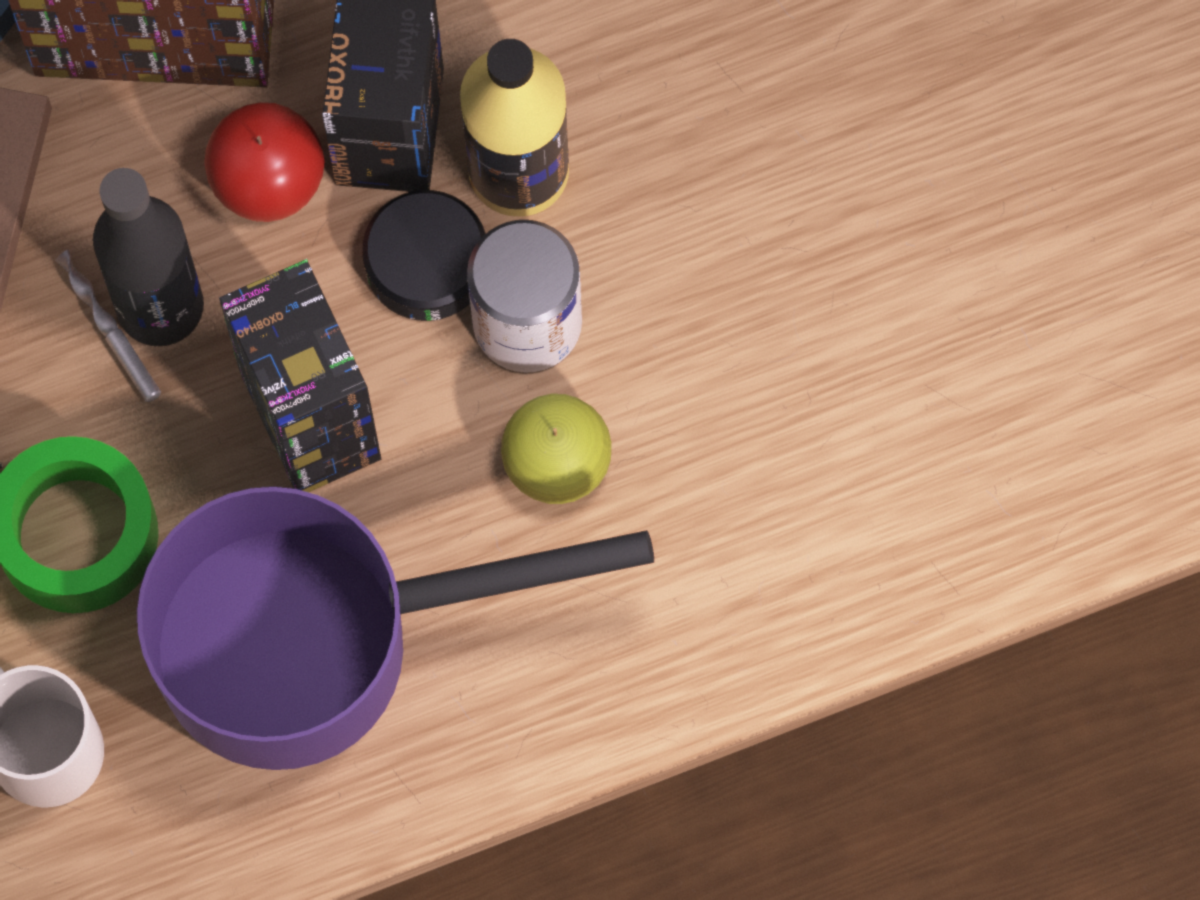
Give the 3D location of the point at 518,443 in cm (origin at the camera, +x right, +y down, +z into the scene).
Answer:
(-5.4, -0.4, 309.1)

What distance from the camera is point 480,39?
3.237 m

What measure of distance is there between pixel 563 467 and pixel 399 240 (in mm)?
204

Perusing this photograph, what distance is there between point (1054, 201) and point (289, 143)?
52.4cm

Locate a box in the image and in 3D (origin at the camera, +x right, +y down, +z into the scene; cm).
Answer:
[383, 93], at (-14.2, -23.5, 307.7)

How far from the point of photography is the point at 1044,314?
3176 mm

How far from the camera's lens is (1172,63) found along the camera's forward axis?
322.6 centimetres

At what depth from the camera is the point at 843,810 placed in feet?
13.211

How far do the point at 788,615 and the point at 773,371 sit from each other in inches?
6.72

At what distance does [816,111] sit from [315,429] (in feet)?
1.456

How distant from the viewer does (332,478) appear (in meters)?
3.140

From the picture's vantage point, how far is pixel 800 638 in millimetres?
3113

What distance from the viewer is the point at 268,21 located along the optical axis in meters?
3.213

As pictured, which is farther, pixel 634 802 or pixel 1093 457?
pixel 634 802

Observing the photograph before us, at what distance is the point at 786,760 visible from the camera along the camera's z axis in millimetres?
4040

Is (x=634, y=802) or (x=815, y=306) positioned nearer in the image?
(x=815, y=306)

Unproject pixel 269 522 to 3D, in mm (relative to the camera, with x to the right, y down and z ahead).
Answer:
(-220, 48, 3110)
